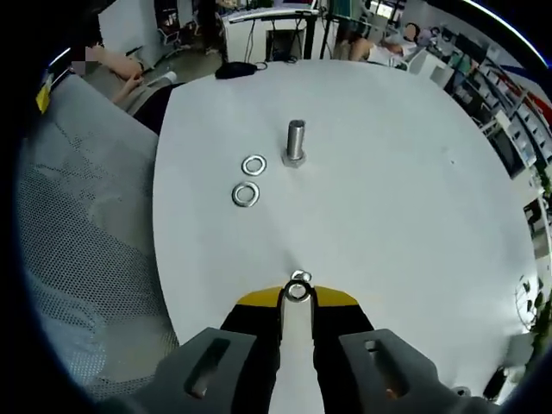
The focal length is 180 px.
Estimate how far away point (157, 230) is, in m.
0.205
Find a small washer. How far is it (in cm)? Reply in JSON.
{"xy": [250, 159], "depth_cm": 25.6}
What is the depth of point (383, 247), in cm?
21.0
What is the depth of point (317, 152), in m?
0.268
